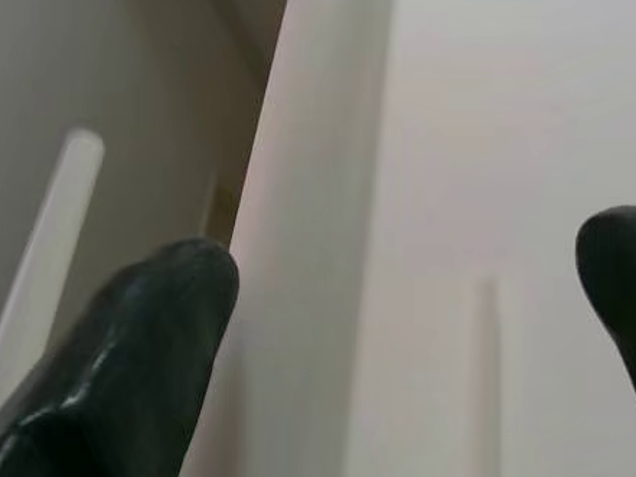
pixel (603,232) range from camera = 0.080 m
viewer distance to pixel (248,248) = 0.106 m
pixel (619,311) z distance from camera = 0.080 m
